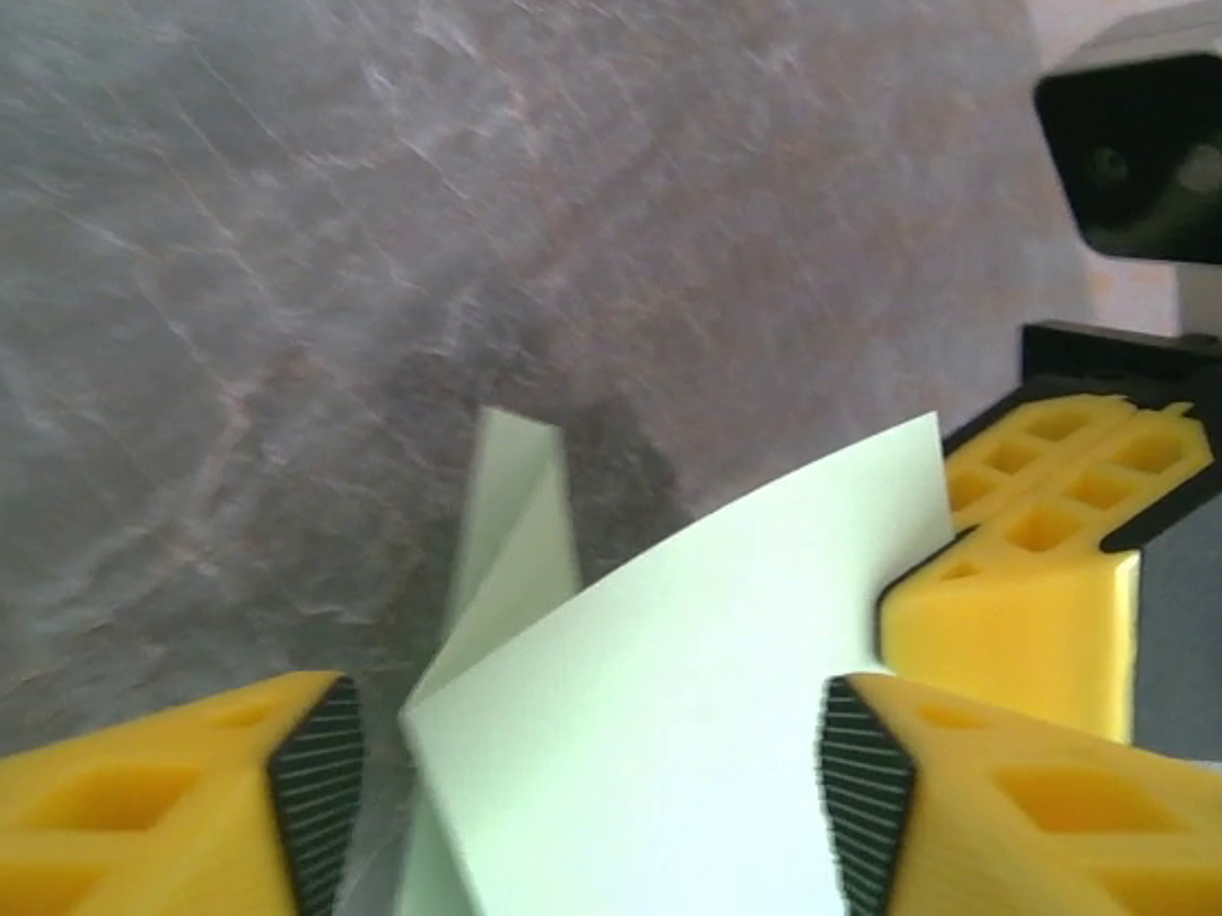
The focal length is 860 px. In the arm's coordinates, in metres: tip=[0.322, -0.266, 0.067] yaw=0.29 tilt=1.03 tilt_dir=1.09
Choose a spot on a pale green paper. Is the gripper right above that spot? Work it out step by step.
Pale green paper: at (514, 567)
Where the gripper would land: (494, 699)
Offset right in the picture ≈ 0.039 m
Offset up in the picture ≈ 0.016 m
Picture right, in the arm's axes = (cos(yaw), sin(yaw)) = (cos(0.29), sin(0.29)) = (0.958, 0.286)
Picture up, in the arm's axes = (-sin(yaw), cos(yaw)) = (-0.286, 0.958)
Move = offset right × picture right + offset up × picture up = 0.039 × (0.958, 0.286) + 0.016 × (-0.286, 0.958) = (0.033, 0.026) m
Goal = tip + move = (0.322, -0.266) + (0.033, 0.026) = (0.355, -0.240) m
Length of the move = √(0.033² + 0.026²) = 0.042 m
Lined up (within 0.02 m)? 0.042 ≥ 0.02, so no
